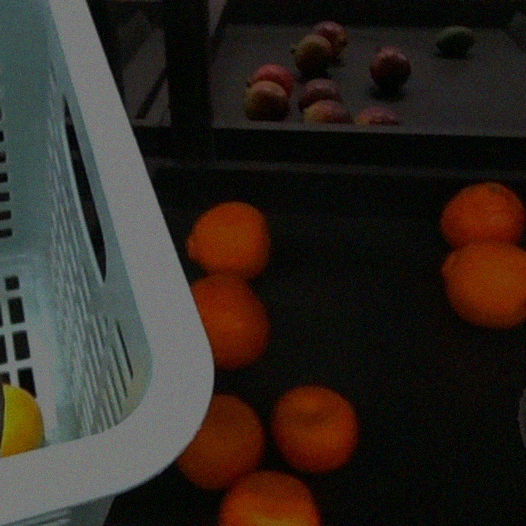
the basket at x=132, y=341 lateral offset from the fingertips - Left: 33 millimetres.
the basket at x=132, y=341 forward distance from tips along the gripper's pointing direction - 84 millimetres.
